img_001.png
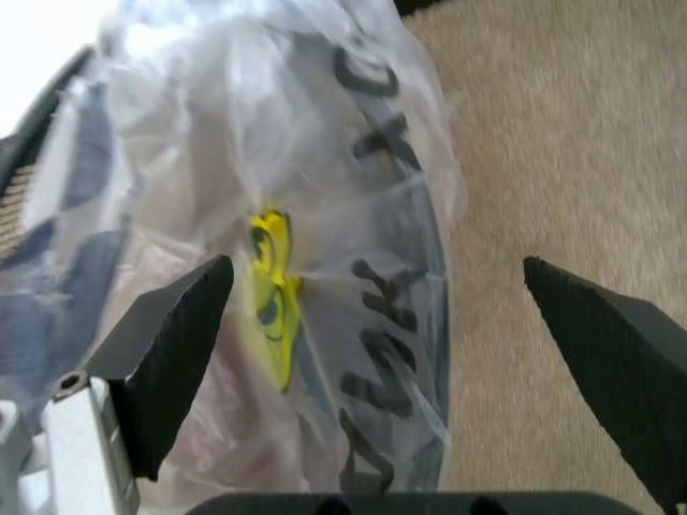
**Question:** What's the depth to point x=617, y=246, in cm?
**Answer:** 33.2

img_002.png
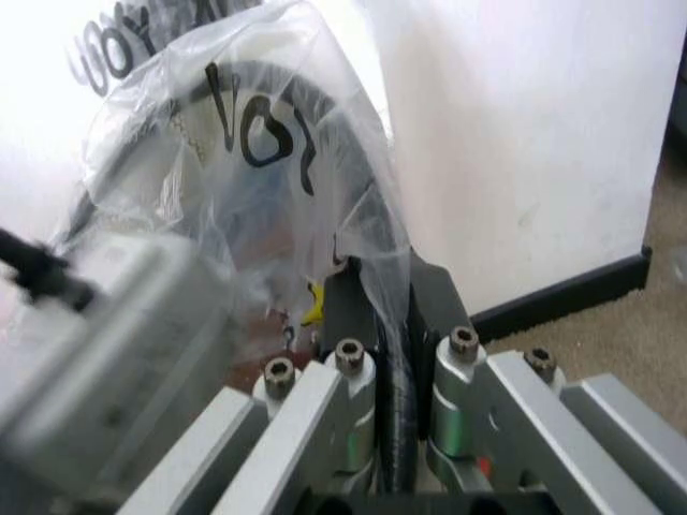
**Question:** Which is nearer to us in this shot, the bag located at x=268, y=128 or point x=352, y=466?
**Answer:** point x=352, y=466

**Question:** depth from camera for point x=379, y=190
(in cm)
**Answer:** 10.3

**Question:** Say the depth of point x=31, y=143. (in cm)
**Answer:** 35.4

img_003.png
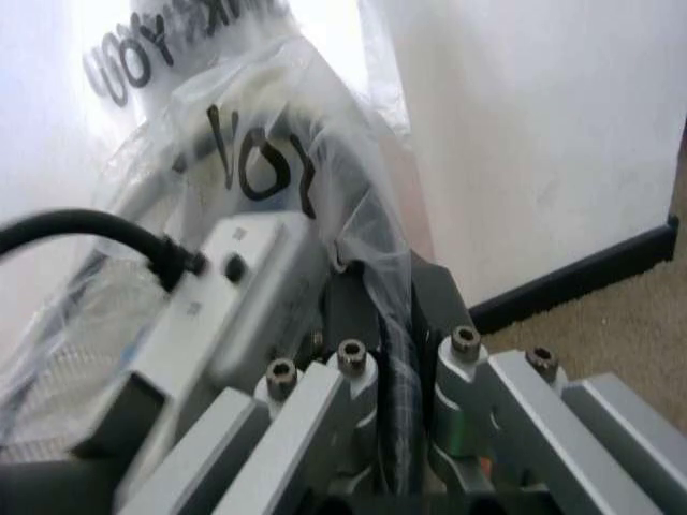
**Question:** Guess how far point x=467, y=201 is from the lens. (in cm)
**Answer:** 43.3

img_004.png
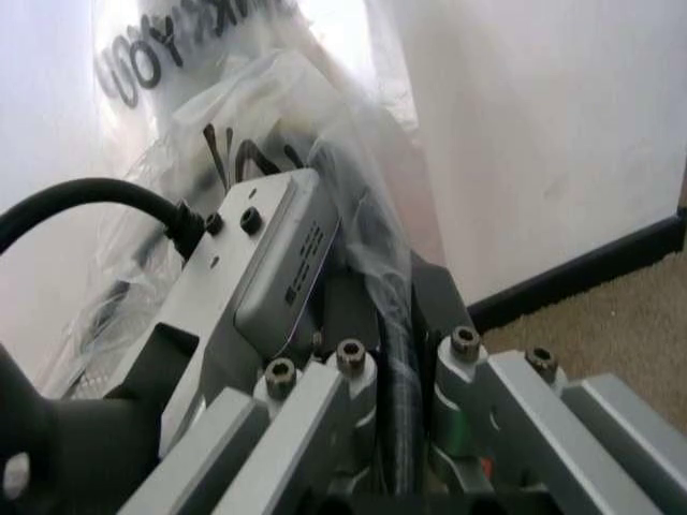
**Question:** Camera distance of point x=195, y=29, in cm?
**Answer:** 30.8

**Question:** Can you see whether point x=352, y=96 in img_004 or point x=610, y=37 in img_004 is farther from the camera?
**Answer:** point x=610, y=37 in img_004

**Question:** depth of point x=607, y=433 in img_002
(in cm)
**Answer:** 6.8

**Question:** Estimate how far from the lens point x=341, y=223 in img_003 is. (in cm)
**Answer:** 11.4

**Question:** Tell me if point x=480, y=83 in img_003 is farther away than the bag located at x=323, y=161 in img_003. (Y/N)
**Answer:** Y.

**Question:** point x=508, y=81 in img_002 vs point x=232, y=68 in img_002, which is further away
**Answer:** point x=508, y=81 in img_002

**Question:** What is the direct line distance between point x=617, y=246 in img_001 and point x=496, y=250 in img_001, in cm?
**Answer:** 11.0

